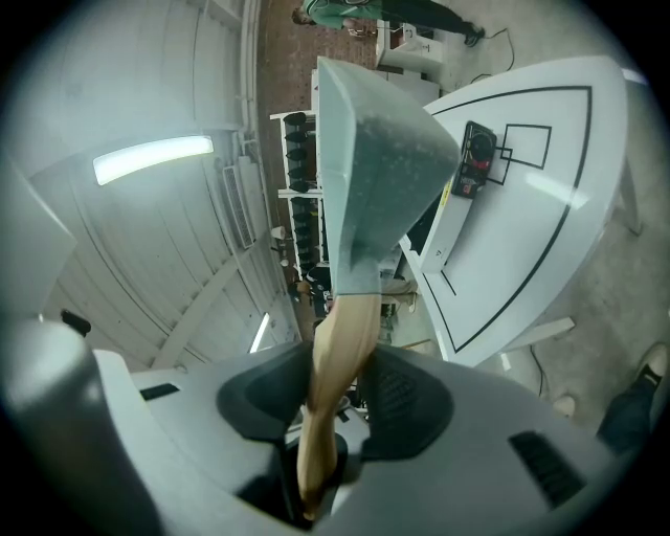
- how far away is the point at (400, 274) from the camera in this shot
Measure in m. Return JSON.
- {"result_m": 2.67}
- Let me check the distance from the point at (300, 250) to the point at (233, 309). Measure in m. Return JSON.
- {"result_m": 1.61}
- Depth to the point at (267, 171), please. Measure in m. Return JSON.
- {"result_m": 2.39}
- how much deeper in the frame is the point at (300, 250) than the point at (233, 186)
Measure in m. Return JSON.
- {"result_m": 0.68}
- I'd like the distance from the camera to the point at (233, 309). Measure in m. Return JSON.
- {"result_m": 2.49}
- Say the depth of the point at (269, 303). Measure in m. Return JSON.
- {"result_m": 3.91}
